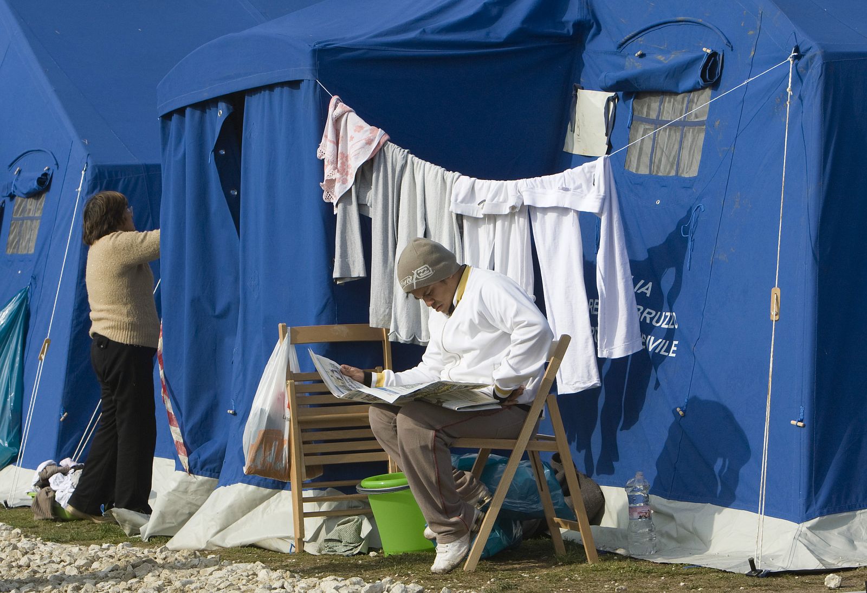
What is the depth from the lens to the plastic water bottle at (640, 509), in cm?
822.7
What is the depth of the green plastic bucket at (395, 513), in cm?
821.9
